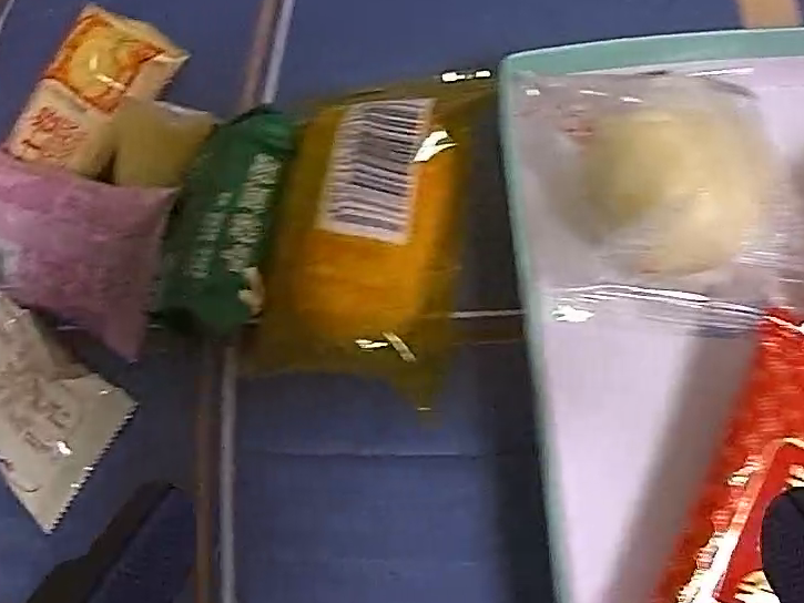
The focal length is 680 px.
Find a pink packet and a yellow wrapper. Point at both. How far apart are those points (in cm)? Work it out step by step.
Pink packet: at (69, 244), depth ≈ 20.2 cm
Yellow wrapper: at (370, 220), depth ≈ 18.9 cm
Offset in the image plane ≈ 10.8 cm
Depth offset = 20.2 - 18.9 = 1.3 cm
Total distance = √(offset in the image plane² + depth offset²) = √(10.8² + 1.3²) = 10.9 cm
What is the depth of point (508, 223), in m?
0.227
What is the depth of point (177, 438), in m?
0.215
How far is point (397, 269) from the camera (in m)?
0.188
